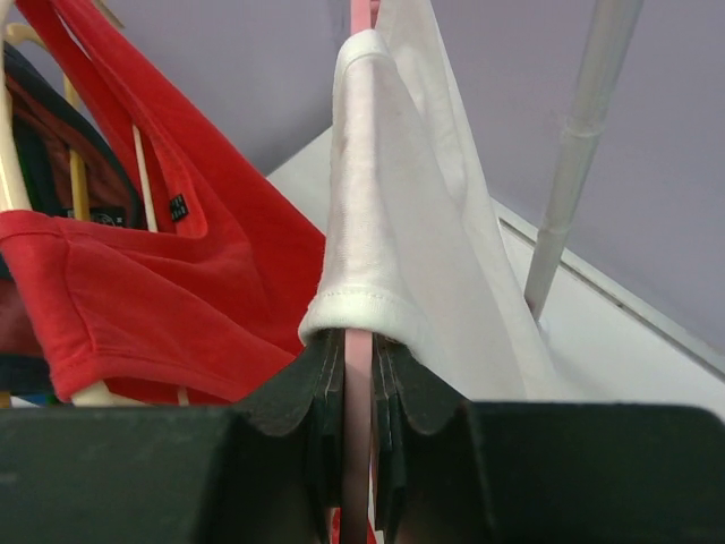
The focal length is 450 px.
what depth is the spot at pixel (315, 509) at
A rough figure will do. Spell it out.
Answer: Fifty-nine millimetres
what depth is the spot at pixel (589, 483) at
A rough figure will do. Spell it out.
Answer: Twenty-nine millimetres
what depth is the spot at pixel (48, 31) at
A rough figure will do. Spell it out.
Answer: Two hundred sixty-eight millimetres
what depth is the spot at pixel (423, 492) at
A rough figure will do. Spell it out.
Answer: Fifty-one millimetres
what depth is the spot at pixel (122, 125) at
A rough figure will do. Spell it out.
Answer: Three hundred two millimetres
